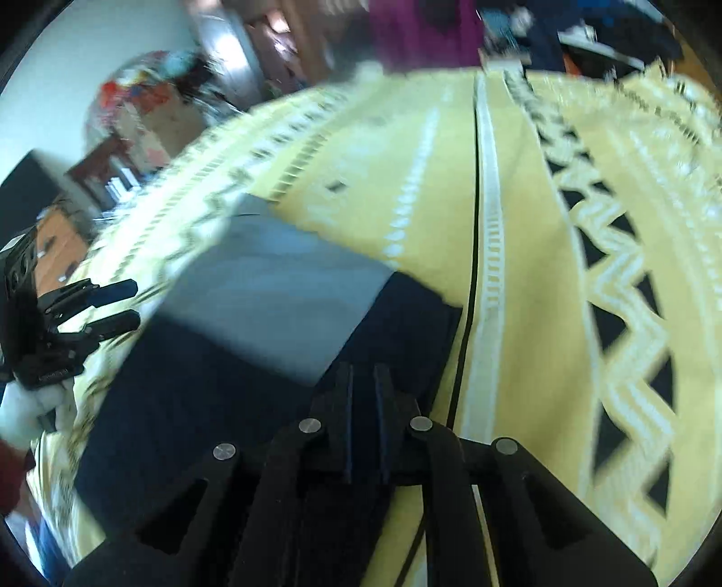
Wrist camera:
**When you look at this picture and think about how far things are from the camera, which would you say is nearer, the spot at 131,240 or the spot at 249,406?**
spot at 249,406

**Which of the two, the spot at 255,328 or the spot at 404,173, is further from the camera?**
spot at 404,173

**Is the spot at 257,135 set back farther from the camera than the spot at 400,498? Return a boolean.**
True

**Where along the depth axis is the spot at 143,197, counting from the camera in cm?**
65.5

